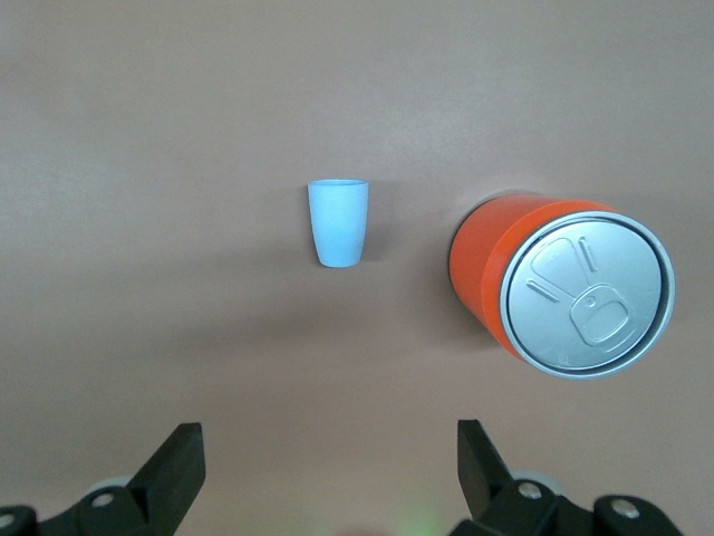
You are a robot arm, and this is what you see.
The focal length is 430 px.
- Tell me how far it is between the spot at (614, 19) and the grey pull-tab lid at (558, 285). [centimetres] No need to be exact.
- 38 centimetres
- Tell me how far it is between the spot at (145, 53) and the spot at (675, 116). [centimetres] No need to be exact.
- 69 centimetres
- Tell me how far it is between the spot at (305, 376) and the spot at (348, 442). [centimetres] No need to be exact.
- 13 centimetres
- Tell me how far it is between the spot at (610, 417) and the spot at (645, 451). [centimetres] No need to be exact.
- 8 centimetres
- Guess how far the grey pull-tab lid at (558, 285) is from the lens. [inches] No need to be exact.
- 16 inches
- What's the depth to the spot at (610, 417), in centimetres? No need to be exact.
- 65 centimetres
